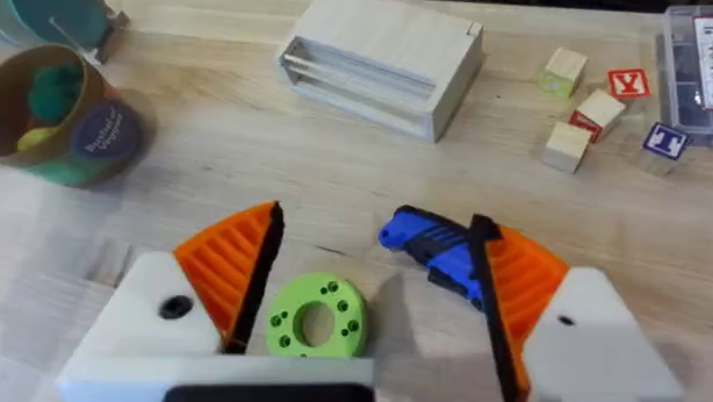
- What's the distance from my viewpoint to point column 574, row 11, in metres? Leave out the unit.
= 0.443
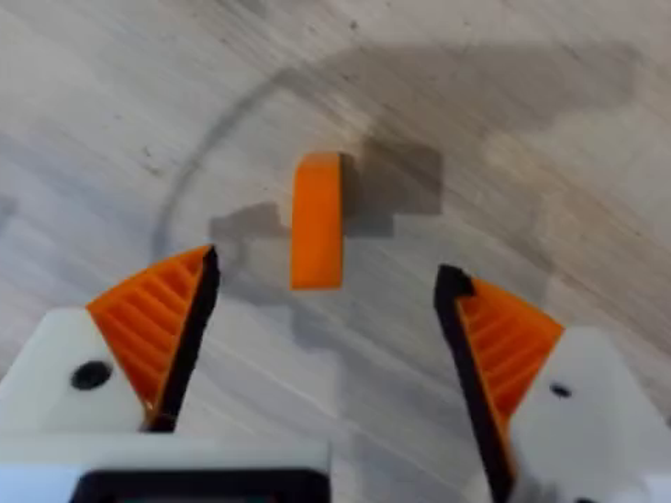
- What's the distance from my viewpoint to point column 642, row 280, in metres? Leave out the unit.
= 0.281
